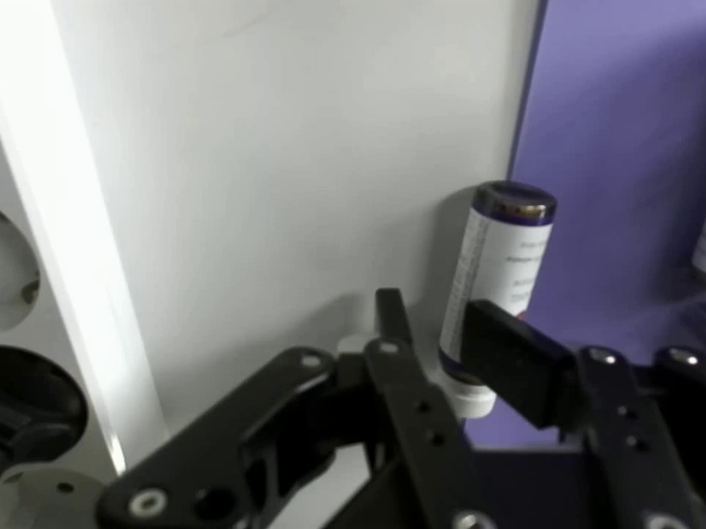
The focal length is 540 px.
What's the range from the camera to the white cap near <468, 402>?
[A] 4 in
[B] 6 in
[C] 10 in
[D] 2 in
A

If I'm looking through this camera, how far away is the flat purple sheet near <593, 324>?
[A] 16 in
[B] 8 in
[C] 70 in
[D] 34 in
B

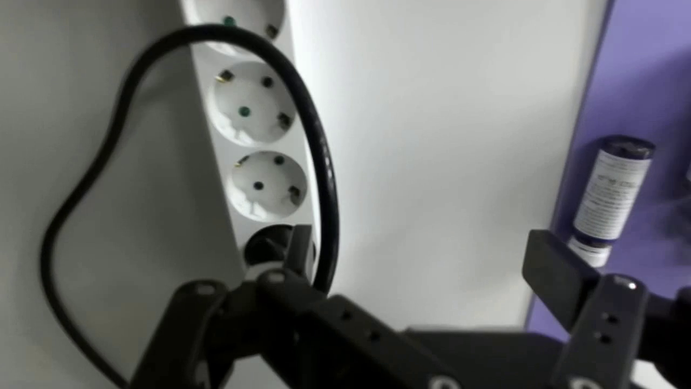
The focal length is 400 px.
What's the range from the camera to the purple sheet near <647, 32>?
[A] 5 in
[B] 3 in
[C] 13 in
[D] 8 in
D

If I'm looking through this camera, how far away is pixel <669, 49>?
[A] 8 in
[B] 5 in
A

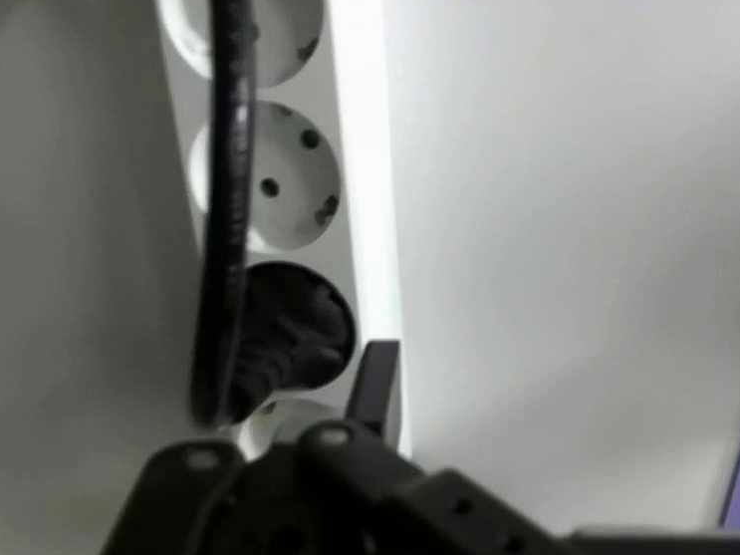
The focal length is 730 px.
What's the range from the camera to the desk near <580, 224>?
[A] 9 in
[B] 23 in
[C] 38 in
[D] 14 in
A

If I'm looking through this camera, how far away is the black plug near <307, 326>?
[A] 15 in
[B] 8 in
B

